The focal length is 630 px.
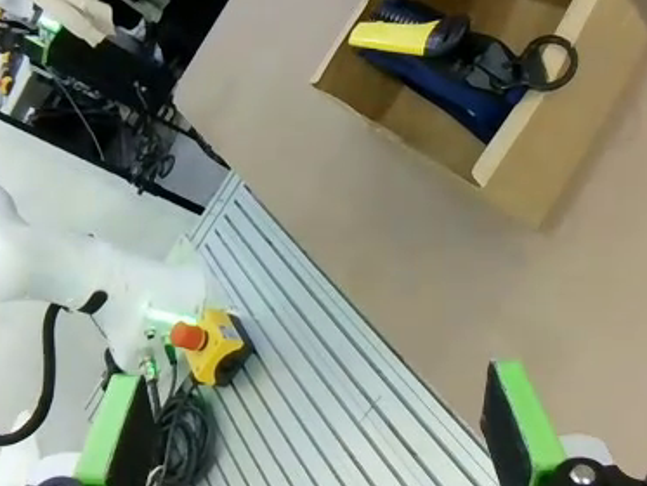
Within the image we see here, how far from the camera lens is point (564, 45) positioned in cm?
37.8

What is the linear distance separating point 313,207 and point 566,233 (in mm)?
289

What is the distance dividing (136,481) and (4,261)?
69.2 centimetres

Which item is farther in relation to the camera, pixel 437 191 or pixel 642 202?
pixel 437 191

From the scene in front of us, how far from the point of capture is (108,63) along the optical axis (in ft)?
9.109

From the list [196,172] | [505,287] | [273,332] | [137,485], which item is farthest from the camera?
[196,172]

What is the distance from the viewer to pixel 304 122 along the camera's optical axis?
71.2 centimetres

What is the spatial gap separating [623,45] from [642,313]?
0.194 meters

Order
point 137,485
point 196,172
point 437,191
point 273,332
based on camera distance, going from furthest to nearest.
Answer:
point 196,172 > point 273,332 > point 437,191 > point 137,485

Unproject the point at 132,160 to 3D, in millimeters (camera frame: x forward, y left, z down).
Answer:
(3178, 1002, -426)

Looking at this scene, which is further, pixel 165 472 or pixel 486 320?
pixel 165 472

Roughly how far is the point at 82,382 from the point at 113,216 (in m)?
0.356

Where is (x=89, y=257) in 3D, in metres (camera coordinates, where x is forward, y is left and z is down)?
(0.833, 0.325, 0.023)

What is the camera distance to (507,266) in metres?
0.466

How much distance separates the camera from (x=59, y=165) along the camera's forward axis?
110.8cm

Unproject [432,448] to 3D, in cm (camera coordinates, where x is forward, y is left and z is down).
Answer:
(61.7, -11.2, 21.2)

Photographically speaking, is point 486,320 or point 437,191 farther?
point 437,191

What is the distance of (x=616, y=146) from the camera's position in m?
0.426

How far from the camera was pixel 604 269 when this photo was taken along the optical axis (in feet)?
1.336

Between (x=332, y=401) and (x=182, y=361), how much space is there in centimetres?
26.8

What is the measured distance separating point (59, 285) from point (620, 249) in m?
0.689

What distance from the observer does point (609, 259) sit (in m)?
0.407

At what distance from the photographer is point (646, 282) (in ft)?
1.255
